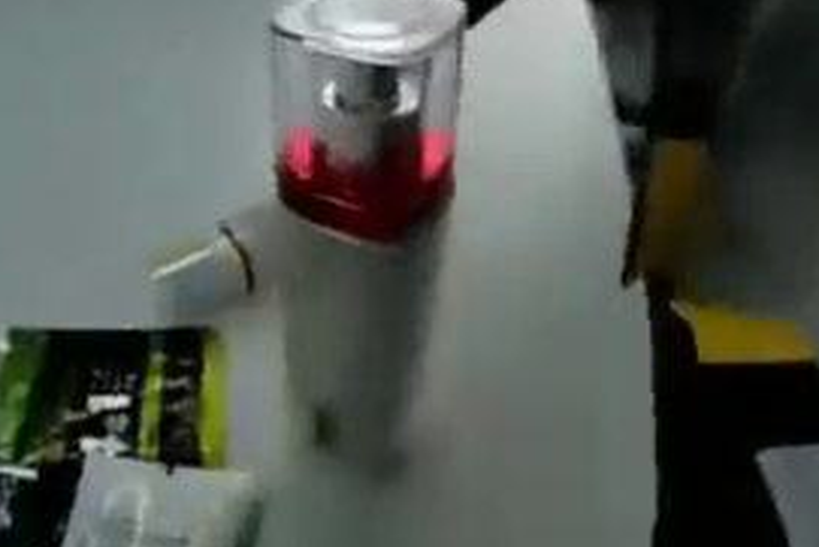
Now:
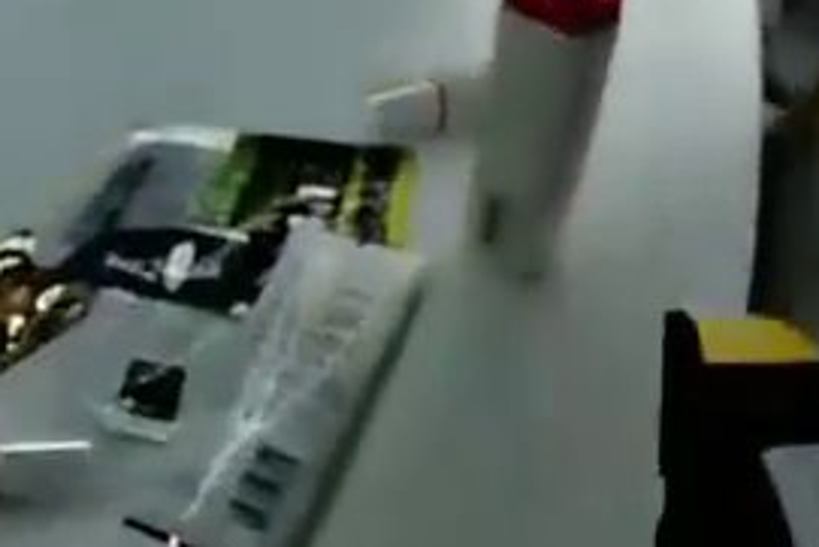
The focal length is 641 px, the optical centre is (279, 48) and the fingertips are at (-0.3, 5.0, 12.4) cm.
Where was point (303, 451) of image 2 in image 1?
out of view
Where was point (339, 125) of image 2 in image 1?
[129, 308]
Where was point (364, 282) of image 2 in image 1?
[176, 522]
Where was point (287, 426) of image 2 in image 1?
out of view
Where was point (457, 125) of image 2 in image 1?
[266, 285]
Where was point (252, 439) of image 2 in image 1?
out of view
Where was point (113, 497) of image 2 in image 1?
out of view
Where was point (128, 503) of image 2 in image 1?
out of view
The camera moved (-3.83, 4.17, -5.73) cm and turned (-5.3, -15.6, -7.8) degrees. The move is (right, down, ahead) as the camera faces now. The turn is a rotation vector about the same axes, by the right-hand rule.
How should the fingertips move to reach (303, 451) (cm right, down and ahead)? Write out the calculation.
Match in image 1: out of view, so can't triangulate
Depth by eye: about 16.1 cm
Right of the camera: about 0.7 cm
Down from the camera: about 11.8 cm
Offset = (right, down, depth) - fingertips = (0.7, 11.8, 16.1) - (-0.3, 5.0, 12.4) = (1.0, 6.8, 3.7) cm
Between the fingers? no
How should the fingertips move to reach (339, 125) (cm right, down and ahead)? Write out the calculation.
Match in image 1: (129, 308)
Lens distortion: too large to triangulate
Depth by eye: about 35.1 cm
Right of the camera = (x - centre x) * depth / focal length = (339 - 279) * 35.1 / 641 = 3.3 cm
Down from the camera = (y - centre y) * depth / focal length = (125 - 48) * 35.1 / 641 = 4.2 cm
Offset = (right, down, depth) - fingertips = (3.3, 4.2, 35.1) - (-0.3, 5.0, 12.4) = (3.6, -0.8, 22.7) cm
Between the fingers? no
